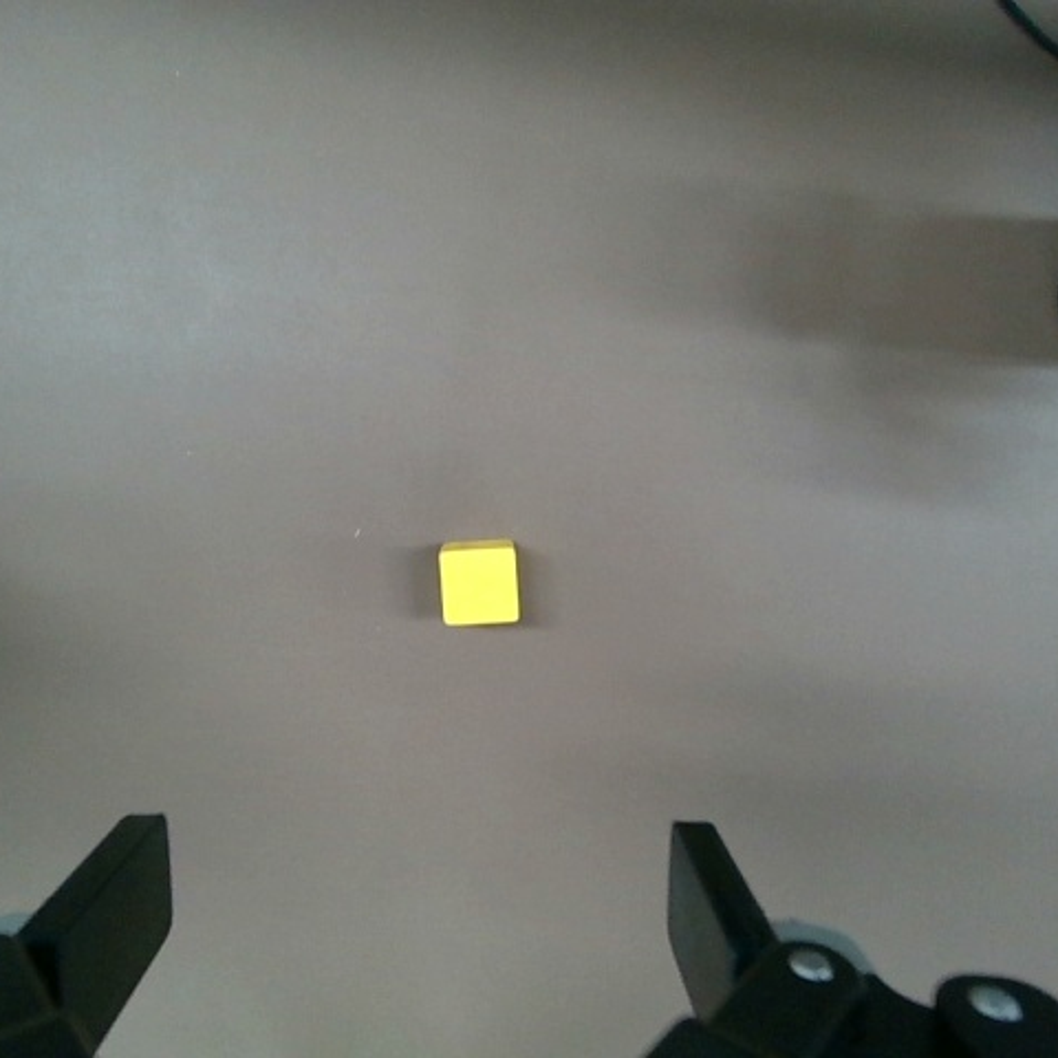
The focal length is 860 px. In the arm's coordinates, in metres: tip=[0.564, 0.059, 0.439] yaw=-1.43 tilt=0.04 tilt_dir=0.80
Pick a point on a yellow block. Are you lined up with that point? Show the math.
Yellow block: at (479, 585)
Where the gripper would land: (475, 571)
Offset right in the picture ≈ 0.003 m
Offset up in the picture ≈ -0.009 m
Picture right, in the arm's axes = (cos(yaw), sin(yaw)) = (cos(-1.43), sin(-1.43)) = (0.140, -0.990)
Picture up, in the arm's axes = (-sin(yaw), cos(yaw)) = (0.990, 0.140)
Move = offset right × picture right + offset up × picture up = 0.003 × (0.140, -0.990) + (-0.009) × (0.990, 0.140) = (-0.008, -0.004) m
New position = tip + move = (0.564, 0.059) + (-0.008, -0.004) = (0.556, 0.055) m
Length of the move = √((-0.008)² + (-0.004)²) = 0.009 m
Lined up (within 0.02 m)? 0.009 < 0.02, so yes
